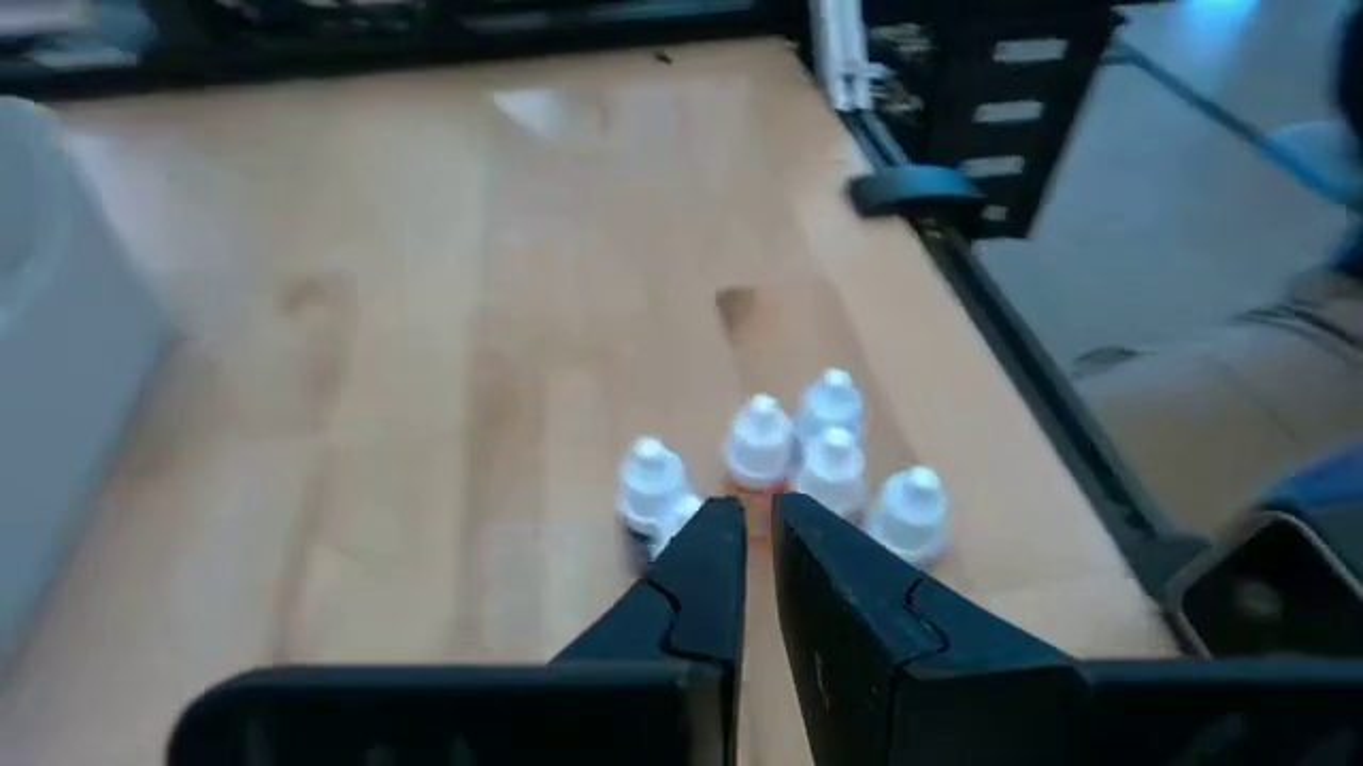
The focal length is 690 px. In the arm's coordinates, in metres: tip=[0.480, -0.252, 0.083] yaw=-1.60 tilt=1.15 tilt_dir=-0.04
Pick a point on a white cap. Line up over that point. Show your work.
White cap: pixel (759, 443)
Where the gripper would land: (726, 710)
Offset right in the picture ≈ 0.008 m
Offset up in the picture ≈ 0.047 m
Picture right, in the arm's axes = (cos(yaw), sin(yaw)) = (cos(-1.60), sin(-1.60)) = (-0.029, -1.000)
Picture up, in the arm's axes = (-sin(yaw), cos(yaw)) = (1.000, -0.029)
Move = offset right * picture right + offset up * picture up = 0.008 * (-0.029, -1.000) + 0.047 * (1.000, -0.029) = (0.047, -0.009) m
Target = tip + move = (0.480, -0.252) + (0.047, -0.009) = (0.527, -0.261) m
Distance to move = sqrt(0.047^2 + (-0.009)^2) = 0.048 m
Lined up to begin with (within 0.02 m)? 0.048 >= 0.02, so no
